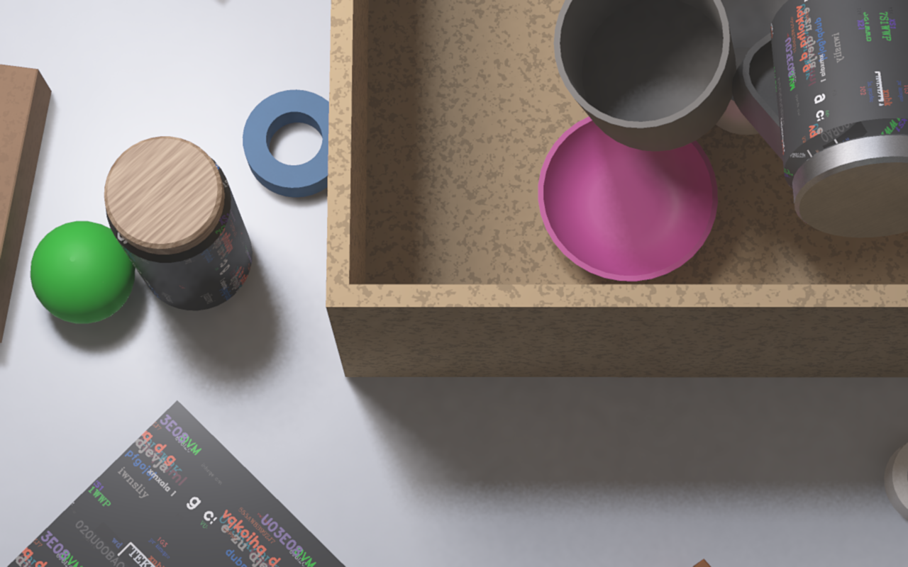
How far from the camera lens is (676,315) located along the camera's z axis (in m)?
0.865

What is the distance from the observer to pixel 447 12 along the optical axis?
106.2cm

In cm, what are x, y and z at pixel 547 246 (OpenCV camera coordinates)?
(5.3, -2.1, 102.8)

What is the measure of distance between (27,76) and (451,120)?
24.0cm

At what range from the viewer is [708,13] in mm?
952

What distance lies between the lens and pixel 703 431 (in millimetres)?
1005

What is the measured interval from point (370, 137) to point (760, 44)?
0.786ft

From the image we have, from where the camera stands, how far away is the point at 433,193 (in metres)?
1.035

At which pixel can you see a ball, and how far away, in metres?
[81, 272], 0.968 metres

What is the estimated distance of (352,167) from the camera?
0.885m

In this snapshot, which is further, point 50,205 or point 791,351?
point 50,205

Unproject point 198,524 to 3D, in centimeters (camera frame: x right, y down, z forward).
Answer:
(-13.6, 12.8, 96.5)

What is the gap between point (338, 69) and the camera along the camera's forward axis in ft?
2.873

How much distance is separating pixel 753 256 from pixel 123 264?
0.352m

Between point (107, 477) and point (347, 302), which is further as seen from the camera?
point (107, 477)

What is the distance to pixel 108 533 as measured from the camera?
0.964 metres

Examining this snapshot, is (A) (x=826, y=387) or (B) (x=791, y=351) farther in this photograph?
(A) (x=826, y=387)

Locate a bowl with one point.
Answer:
[626,203]

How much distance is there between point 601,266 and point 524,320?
0.145 metres
